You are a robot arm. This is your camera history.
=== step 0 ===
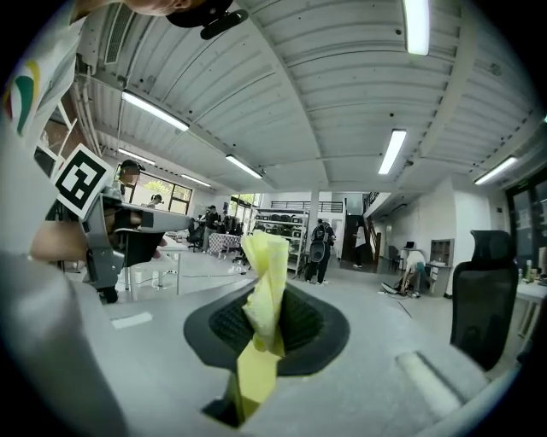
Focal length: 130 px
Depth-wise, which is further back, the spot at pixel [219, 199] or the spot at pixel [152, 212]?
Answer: the spot at pixel [219, 199]
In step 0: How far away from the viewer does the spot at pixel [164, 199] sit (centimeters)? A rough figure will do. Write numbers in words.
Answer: four hundred thirty-eight centimetres
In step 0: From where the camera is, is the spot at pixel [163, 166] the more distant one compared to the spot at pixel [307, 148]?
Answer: yes
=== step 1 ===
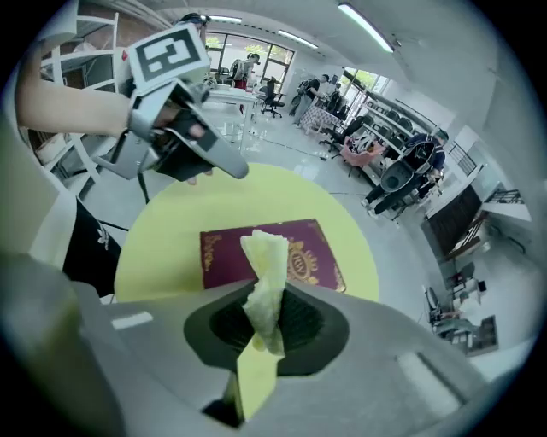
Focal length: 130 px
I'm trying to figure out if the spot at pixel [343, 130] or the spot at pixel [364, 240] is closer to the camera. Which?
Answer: the spot at pixel [364, 240]
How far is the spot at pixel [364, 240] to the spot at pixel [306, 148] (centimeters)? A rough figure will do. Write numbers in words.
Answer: two hundred sixty centimetres
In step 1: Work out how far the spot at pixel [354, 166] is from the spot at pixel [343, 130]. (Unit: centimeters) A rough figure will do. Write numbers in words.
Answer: one hundred six centimetres
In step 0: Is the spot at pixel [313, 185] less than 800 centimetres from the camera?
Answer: yes
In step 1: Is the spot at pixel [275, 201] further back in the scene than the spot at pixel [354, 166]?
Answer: no
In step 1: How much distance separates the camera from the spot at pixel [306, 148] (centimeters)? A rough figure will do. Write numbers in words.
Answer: two hundred forty-four centimetres
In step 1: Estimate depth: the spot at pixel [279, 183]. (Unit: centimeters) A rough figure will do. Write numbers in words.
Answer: thirty-seven centimetres
